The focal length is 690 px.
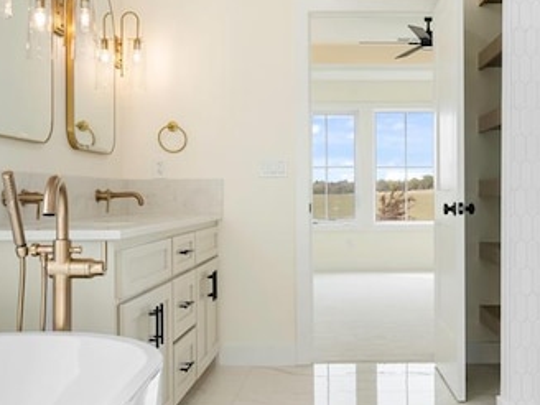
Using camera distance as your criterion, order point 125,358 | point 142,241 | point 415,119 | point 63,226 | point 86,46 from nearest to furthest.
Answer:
point 125,358 → point 63,226 → point 142,241 → point 86,46 → point 415,119

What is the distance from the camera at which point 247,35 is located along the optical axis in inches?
157

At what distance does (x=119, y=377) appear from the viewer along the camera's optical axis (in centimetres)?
163

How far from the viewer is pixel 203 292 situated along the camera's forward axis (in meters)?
3.52

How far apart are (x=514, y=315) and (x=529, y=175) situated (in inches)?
21.7

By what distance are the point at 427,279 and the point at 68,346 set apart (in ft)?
20.8

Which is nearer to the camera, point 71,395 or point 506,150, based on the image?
point 71,395

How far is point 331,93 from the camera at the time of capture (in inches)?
342

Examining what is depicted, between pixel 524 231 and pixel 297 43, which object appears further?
pixel 297 43

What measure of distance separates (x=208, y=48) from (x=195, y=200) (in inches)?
34.1

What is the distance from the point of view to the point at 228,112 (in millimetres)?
4011

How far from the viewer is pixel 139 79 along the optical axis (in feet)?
12.9

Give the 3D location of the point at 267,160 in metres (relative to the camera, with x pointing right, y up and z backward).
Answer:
(-0.01, 0.24, -3.99)

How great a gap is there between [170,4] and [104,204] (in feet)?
4.02

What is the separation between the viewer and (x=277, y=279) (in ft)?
13.1

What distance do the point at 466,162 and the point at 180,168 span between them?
164cm

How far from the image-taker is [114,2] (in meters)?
3.92

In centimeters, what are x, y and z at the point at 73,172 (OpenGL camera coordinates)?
(-90, 14, -336)

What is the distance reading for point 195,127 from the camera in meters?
4.04

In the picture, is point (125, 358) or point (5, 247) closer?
point (125, 358)

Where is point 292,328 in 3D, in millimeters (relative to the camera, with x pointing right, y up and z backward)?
(133, -723, -3988)

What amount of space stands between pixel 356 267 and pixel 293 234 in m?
4.79

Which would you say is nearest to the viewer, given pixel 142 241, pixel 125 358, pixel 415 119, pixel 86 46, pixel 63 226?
pixel 125 358
